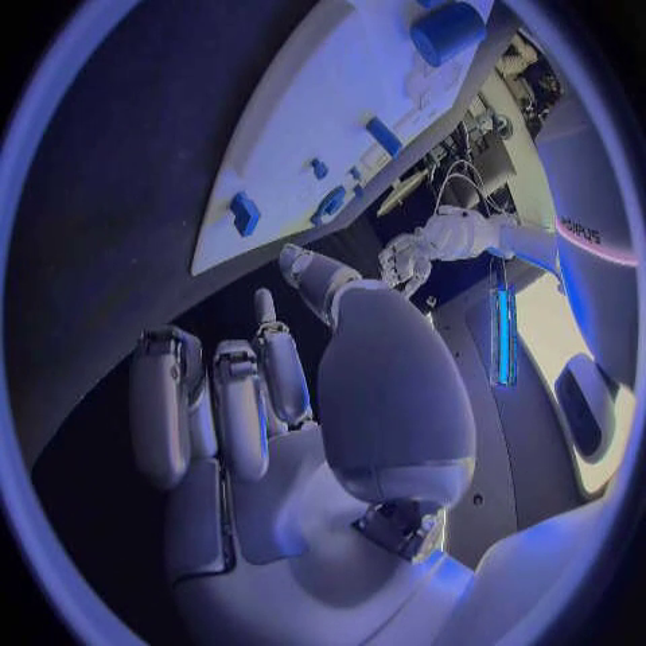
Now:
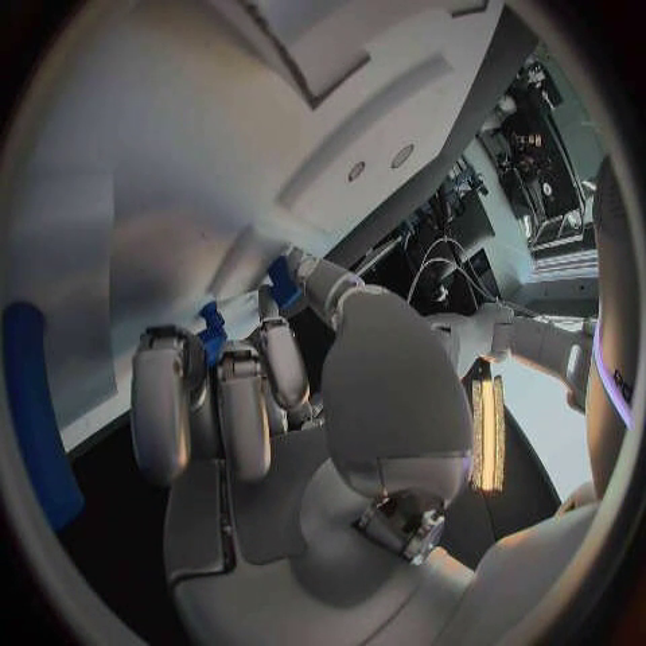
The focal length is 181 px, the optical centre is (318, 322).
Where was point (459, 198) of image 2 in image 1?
[482, 136]
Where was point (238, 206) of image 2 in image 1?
[389, 126]
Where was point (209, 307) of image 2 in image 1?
[355, 167]
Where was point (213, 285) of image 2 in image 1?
[364, 155]
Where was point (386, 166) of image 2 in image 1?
[426, 118]
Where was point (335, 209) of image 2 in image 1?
[405, 134]
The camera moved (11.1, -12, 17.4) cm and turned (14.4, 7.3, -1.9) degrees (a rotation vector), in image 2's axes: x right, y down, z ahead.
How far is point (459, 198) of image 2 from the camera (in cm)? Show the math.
Match in image 1: (482, 136)
Lens distortion: too large to triangulate
Estimated depth: about 102.2 cm
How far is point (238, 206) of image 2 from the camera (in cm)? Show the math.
Match in image 1: (389, 126)
Lens distortion: too large to triangulate
Estimated depth: about 6.8 cm
